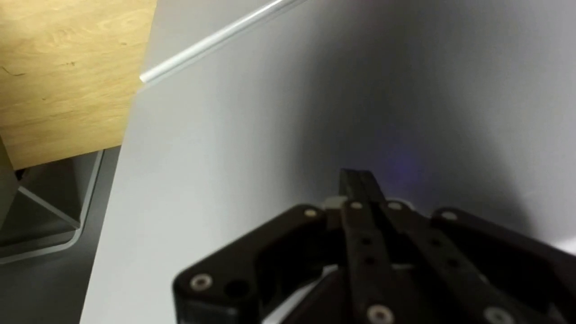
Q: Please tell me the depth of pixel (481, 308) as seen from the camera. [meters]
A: Its depth is about 0.072 m.
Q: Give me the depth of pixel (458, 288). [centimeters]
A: About 7.8 cm.
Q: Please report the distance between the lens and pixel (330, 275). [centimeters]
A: About 9.5 cm.
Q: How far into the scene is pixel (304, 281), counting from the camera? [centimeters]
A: I'd estimate 12.4 cm.
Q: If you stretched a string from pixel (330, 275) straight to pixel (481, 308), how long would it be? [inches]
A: Somewhere around 1.5 in.
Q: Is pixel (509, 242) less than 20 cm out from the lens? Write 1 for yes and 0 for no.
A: 1
